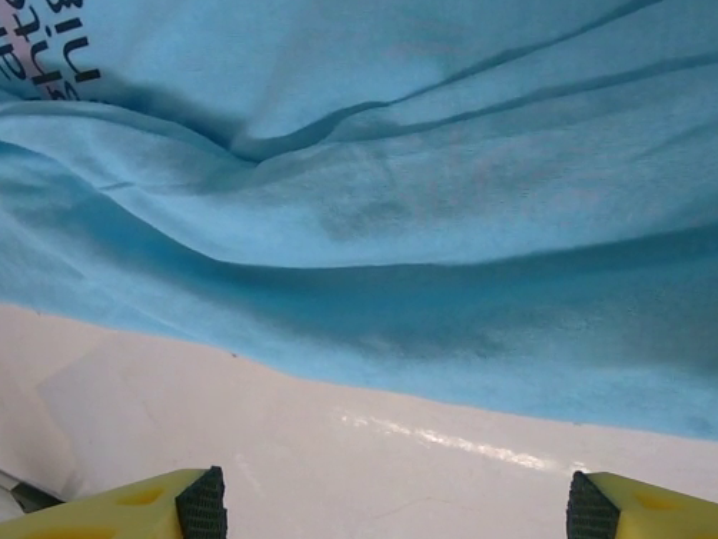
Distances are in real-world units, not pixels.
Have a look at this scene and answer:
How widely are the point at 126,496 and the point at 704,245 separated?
0.110 m

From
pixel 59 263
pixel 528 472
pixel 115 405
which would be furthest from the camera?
pixel 115 405

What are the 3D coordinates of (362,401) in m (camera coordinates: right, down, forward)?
(0.001, 0.045, 0.192)

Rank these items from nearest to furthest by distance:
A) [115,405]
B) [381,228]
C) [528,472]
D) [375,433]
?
[381,228] < [528,472] < [375,433] < [115,405]

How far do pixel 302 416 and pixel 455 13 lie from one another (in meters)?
0.154

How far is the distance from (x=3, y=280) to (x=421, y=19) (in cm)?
26.8

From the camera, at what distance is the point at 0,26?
197 millimetres

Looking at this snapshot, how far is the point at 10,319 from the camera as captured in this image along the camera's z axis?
1.068ft

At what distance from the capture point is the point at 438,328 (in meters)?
0.137

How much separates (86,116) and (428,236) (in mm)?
112

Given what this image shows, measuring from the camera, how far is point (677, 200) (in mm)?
108

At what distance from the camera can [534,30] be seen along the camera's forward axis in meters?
0.109

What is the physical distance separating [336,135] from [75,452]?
0.344m

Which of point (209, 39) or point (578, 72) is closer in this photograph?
point (578, 72)

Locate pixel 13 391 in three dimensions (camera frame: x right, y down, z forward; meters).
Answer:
(-0.233, 0.083, 0.386)

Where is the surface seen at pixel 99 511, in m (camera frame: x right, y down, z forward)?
(-0.034, 0.032, 0.075)

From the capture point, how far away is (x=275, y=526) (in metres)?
0.275

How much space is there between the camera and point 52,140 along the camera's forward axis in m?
0.183

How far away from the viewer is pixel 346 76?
13.5 centimetres

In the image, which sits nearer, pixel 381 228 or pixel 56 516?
pixel 56 516

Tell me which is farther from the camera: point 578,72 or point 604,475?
point 578,72

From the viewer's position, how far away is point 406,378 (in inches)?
5.61

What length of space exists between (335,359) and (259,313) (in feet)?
0.094
